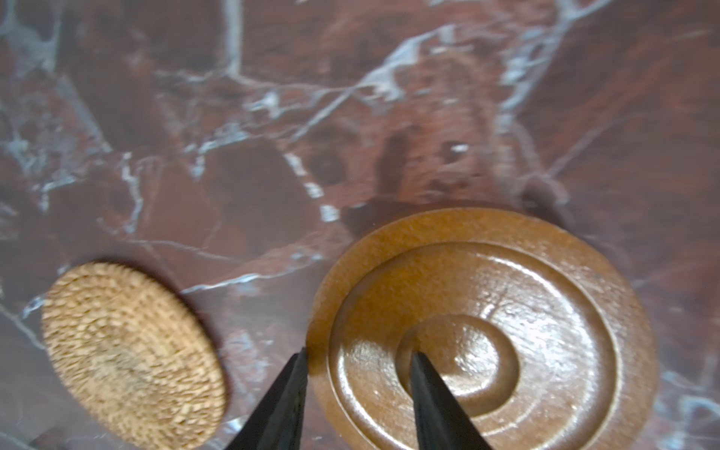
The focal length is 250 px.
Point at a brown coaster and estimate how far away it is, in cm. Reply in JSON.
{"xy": [476, 286], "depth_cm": 7.9}
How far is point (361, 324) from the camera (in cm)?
8.9
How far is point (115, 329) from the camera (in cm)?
12.3
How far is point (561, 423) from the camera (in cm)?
8.4
